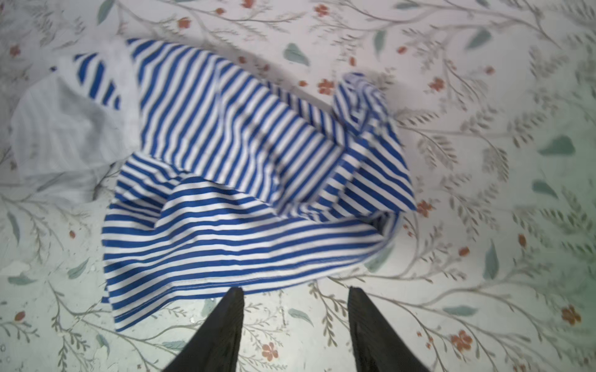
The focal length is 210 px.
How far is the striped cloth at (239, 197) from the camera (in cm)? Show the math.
Real size: about 24.7 cm
Opposite edges: (117, 182), (397, 218)
Apparent size = sqrt((397 - 117)^2 + (218 - 182)^2) = 282 px
Depth = focal length * real size / apparent size = 210 * 24.7 / 282 = 18.4 cm
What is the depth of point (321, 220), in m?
0.170
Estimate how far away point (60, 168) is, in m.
0.189
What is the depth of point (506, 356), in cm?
17.3
